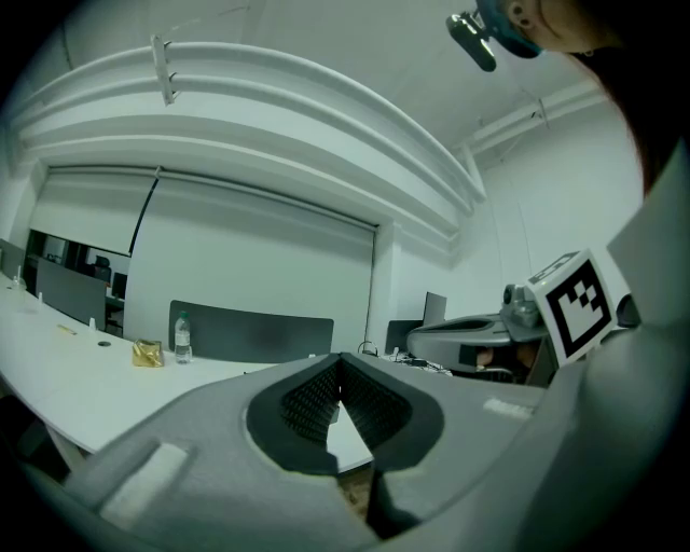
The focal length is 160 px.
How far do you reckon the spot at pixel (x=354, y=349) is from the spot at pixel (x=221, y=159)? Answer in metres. about 1.61 m
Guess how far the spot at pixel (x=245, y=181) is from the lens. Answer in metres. about 0.92 m
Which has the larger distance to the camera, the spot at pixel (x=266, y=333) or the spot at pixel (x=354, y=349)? the spot at pixel (x=354, y=349)
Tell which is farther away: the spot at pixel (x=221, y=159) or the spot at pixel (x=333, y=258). the spot at pixel (x=333, y=258)
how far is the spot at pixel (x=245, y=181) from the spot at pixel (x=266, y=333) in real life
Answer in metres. about 0.99 m
